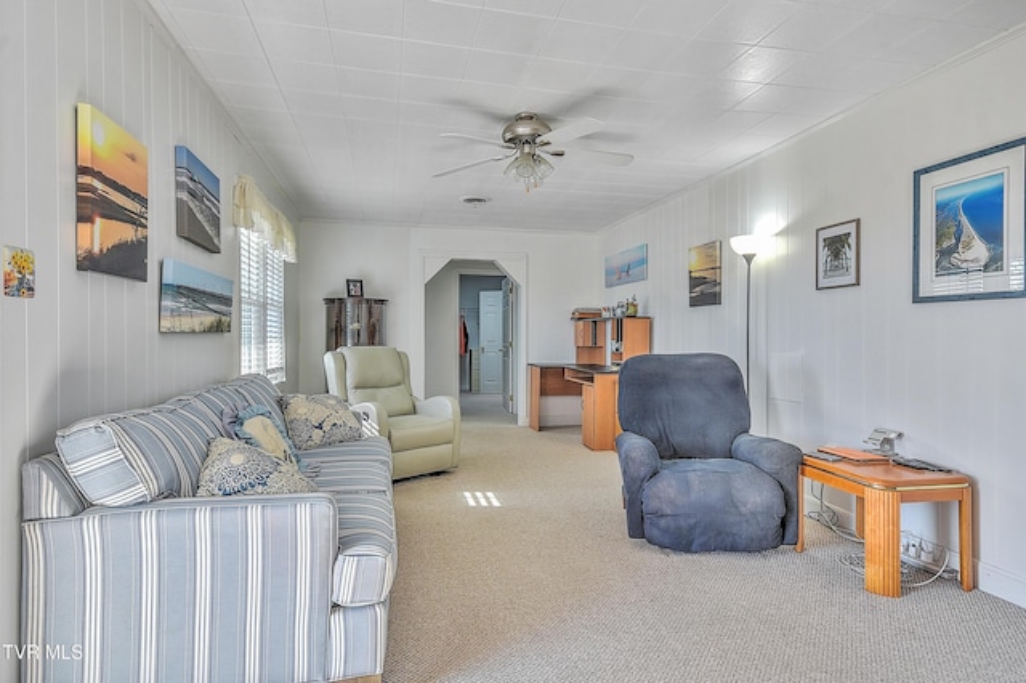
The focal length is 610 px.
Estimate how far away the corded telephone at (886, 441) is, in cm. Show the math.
Edges: (863, 440), (899, 440)
Actual size across the view ≈ 18.4 cm
Size in the image = 899 - 863 = 36 px
Distance = focal length * actual size / size in the image = 610 * 18.4 / 36 = 311.8 cm
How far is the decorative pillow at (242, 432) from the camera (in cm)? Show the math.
Edges: (221, 417), (295, 449)
Actual size across the view ≈ 34.1 cm
Size in the image = sqrt((295 - 221)^2 + (449 - 417)^2) = 81 px
Distance = focal length * actual size / size in the image = 610 * 34.1 / 81 = 256.8 cm
